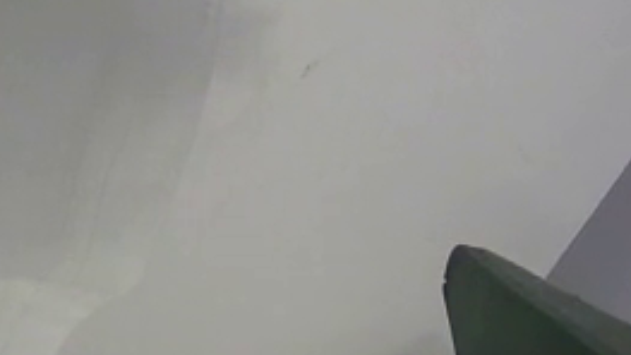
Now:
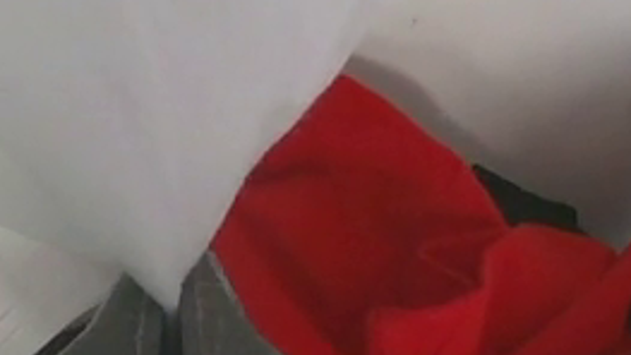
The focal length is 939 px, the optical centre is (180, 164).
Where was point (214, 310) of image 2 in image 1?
on the gripper
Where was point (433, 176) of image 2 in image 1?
out of view
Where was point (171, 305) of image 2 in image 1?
on the gripper
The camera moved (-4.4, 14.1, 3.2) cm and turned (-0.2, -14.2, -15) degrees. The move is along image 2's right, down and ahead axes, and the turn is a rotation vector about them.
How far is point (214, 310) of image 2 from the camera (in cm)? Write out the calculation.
Same point in image 1: it moves with the camera, so can't triangulate
Depth by eye ≈ 11.5 cm
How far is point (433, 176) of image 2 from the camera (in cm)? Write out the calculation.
Same point in image 1: out of view, so can't triangulate
Depth by eye ≈ 23.0 cm
